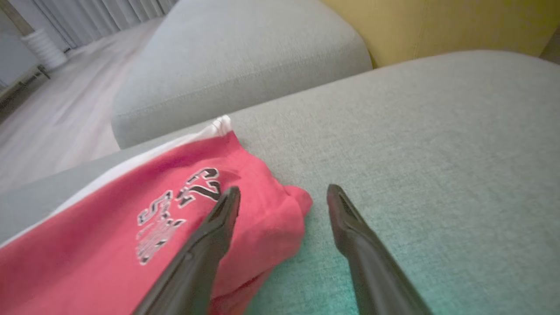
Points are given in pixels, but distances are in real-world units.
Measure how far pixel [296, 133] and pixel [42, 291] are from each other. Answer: 0.200 m
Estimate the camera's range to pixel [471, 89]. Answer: 0.194 m
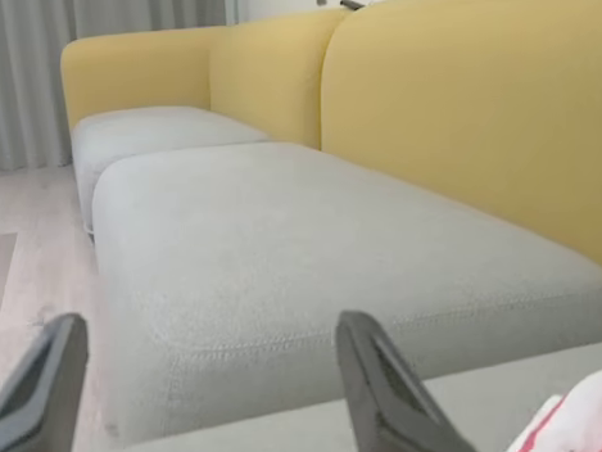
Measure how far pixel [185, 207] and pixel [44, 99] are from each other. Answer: 2.716 m
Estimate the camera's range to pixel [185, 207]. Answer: 0.978 m
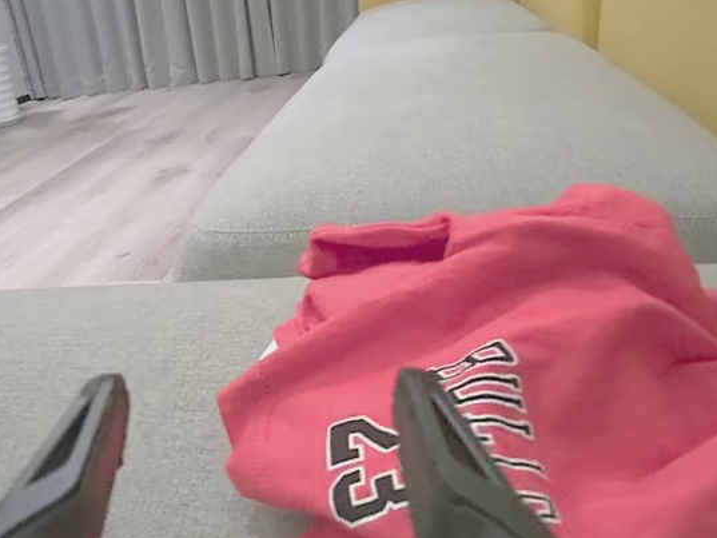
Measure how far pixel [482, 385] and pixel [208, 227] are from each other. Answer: 0.492 m
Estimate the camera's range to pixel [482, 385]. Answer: 0.189 m
